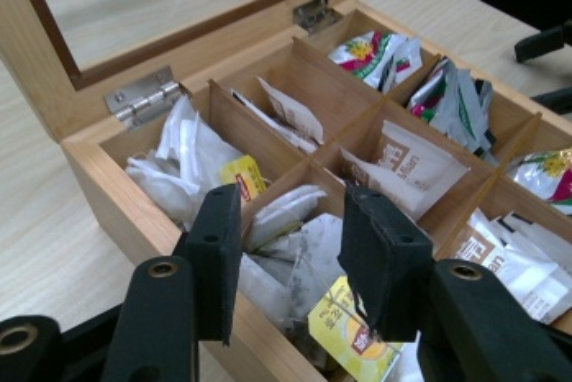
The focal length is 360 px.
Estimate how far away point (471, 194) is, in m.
0.189
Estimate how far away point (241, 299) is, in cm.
12.9
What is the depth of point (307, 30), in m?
0.235
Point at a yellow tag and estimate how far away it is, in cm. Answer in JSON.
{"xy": [343, 328], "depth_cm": 12.4}
